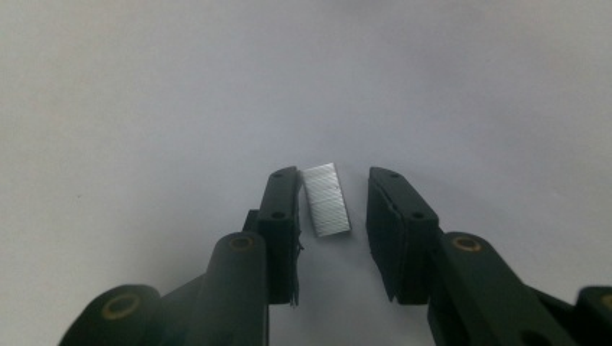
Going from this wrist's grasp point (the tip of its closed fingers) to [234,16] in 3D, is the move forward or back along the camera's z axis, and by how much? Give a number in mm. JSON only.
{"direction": "forward", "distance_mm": 23}

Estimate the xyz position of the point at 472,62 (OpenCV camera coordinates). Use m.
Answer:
(0.064, -0.042, 0.119)

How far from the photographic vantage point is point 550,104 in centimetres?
11.2

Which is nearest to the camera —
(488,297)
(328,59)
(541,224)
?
(488,297)

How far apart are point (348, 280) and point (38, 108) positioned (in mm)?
153

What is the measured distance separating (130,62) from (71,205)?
0.066 metres

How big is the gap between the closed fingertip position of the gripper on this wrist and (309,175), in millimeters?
10

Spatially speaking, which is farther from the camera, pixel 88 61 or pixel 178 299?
pixel 88 61

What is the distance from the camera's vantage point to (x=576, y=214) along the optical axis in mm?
104

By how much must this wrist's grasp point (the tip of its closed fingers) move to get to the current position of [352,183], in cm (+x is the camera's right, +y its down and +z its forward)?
(0.9, -0.2, 0.3)

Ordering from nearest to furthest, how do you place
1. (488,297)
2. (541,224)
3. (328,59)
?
(488,297)
(541,224)
(328,59)

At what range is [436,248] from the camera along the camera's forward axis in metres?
0.067

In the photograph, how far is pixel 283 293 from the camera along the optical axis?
0.073 meters

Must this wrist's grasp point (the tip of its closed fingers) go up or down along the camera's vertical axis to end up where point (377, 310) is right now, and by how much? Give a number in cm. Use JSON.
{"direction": "down", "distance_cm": 4.1}

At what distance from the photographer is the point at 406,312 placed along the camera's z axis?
105 mm

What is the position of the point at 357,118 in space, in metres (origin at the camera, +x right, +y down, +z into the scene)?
(0.020, -0.020, 0.120)

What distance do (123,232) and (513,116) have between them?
0.154 meters

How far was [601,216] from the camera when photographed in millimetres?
103

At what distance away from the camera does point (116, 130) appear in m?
0.132

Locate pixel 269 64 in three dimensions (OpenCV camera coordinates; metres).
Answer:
(-0.015, -0.045, 0.129)

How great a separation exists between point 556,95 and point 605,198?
0.038m

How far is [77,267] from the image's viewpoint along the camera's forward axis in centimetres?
12.3

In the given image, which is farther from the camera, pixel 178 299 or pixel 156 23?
pixel 156 23

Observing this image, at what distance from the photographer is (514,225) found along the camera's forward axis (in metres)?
0.106

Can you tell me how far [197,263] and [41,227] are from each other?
0.229ft

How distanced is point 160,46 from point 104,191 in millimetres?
66

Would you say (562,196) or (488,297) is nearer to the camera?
(488,297)
